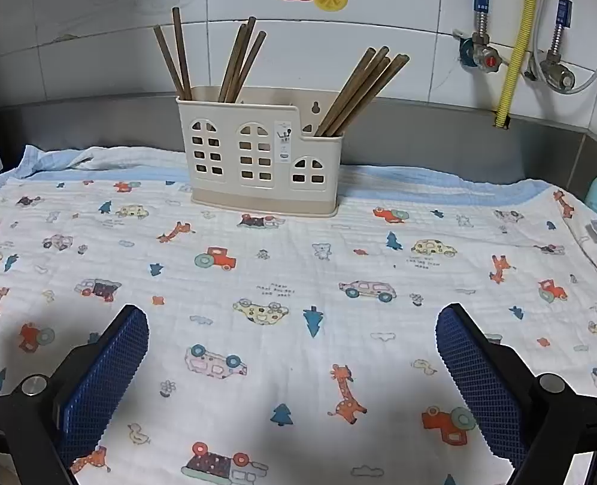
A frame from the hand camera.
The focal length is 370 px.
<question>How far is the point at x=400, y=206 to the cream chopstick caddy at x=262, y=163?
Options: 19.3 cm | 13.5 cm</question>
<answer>19.3 cm</answer>
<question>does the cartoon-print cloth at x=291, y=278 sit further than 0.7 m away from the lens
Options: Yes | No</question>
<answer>No</answer>
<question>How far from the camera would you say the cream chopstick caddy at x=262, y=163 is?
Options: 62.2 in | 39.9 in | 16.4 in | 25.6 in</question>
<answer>16.4 in</answer>
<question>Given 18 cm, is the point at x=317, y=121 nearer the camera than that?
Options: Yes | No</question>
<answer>No</answer>
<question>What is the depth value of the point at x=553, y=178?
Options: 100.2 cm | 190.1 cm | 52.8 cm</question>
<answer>52.8 cm</answer>
